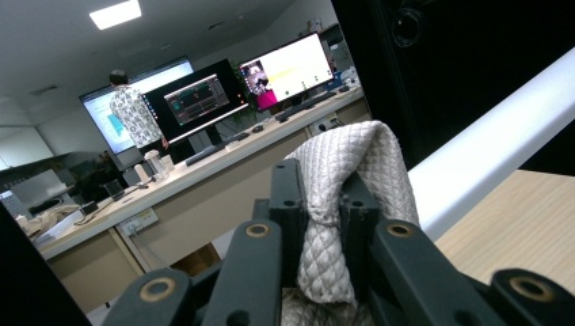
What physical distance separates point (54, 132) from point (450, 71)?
221.14 inches

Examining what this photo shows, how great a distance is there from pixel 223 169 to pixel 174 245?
50.6 centimetres

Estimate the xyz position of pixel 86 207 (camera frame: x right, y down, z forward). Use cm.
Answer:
(-117.0, 25.3, 170.0)

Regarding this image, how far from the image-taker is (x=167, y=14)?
174.93 inches

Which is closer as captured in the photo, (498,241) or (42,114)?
(498,241)

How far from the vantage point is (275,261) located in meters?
0.061

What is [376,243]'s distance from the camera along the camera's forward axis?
7.2 centimetres

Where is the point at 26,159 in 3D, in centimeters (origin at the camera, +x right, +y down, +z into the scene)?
(-412.5, -6.3, 461.6)

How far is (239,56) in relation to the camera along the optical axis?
5.778 meters

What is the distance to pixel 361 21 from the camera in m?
1.482

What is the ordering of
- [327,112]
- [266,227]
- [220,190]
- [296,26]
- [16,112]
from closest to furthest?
[266,227], [220,190], [327,112], [16,112], [296,26]

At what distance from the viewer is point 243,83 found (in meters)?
2.089

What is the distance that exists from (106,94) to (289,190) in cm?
505.1

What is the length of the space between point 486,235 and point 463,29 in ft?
3.581

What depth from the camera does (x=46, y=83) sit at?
4.734 metres

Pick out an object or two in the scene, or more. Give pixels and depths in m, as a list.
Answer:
- lit monitor screens [289, 71]: 2.096 m

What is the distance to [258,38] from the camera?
227.24 inches

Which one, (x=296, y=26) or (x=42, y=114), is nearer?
(x=42, y=114)
